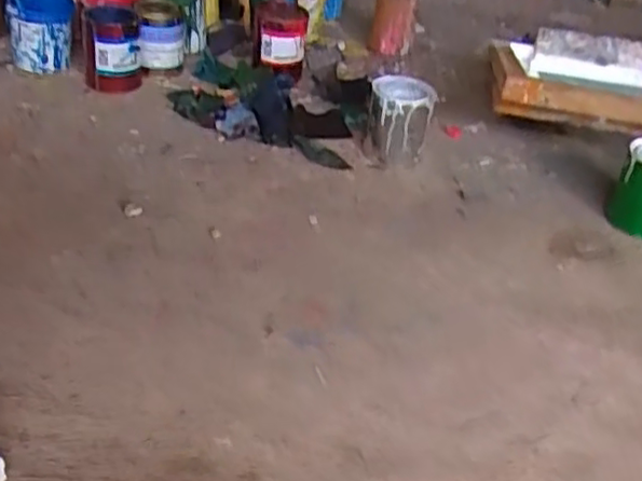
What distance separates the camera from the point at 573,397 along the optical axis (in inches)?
34.38

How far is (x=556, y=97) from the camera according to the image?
105.7 centimetres

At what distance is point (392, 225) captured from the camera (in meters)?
1.130

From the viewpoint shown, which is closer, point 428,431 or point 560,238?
point 428,431

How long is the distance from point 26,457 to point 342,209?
59.0 cm

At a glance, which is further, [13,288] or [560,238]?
[560,238]

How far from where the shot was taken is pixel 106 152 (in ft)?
3.836

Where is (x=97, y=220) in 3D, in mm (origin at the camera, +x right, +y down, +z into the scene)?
(-323, -29, 1041)

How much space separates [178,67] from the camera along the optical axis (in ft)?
4.530

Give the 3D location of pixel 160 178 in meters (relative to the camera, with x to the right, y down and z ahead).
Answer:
(-0.253, -0.098, 1.134)

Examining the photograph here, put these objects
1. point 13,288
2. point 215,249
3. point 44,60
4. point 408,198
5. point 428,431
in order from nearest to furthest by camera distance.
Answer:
point 428,431 → point 13,288 → point 215,249 → point 408,198 → point 44,60

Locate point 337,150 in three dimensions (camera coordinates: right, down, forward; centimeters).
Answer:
(2.8, -15.6, 125.6)

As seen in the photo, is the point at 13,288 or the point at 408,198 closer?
the point at 13,288

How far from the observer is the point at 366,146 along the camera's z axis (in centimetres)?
130.0

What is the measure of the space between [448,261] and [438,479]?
16.13 inches

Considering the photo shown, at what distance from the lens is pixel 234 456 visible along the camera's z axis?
746 mm

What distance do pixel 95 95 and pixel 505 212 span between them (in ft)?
2.447

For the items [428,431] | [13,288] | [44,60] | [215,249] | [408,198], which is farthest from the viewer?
[44,60]

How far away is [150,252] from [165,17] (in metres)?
0.563

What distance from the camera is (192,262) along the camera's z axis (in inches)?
40.04

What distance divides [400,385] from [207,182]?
467 millimetres

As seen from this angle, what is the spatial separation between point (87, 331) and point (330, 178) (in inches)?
19.06

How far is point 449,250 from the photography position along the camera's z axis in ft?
3.650
